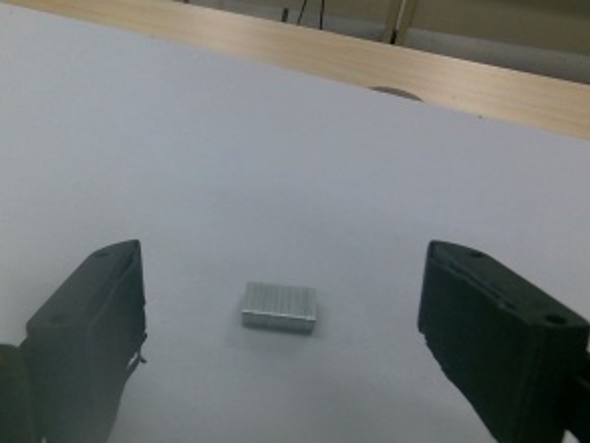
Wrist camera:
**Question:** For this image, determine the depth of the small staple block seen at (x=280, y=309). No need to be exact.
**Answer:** approximately 14 cm

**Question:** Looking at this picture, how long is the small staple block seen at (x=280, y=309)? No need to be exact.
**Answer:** approximately 2 cm

